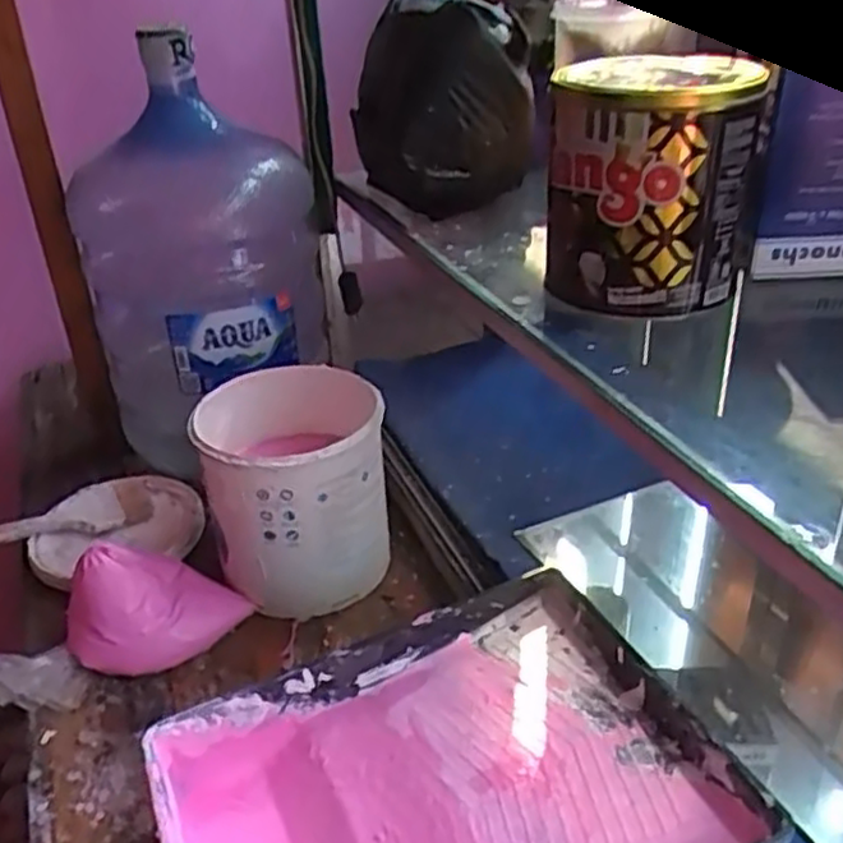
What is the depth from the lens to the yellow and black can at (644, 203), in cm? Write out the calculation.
Edges: (657, 54), (657, 318)
Real span across the line of sight ≈ 18.9 cm
Apparent span = 318 - 54 = 264 px
Focal length ≈ 850 px
Depth = focal length × real span / apparent span = 850 × 18.9 / 264 = 60.9 cm
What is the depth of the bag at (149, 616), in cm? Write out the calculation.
Edges: (67, 609), (255, 608)
Real span across the line of sight ≈ 17.3 cm
Apparent span = √((255 - 67)² + (609 - 608)²) = 188 px
Depth = focal length × real span / apparent span = 850 × 17.3 / 188 = 78.2 cm
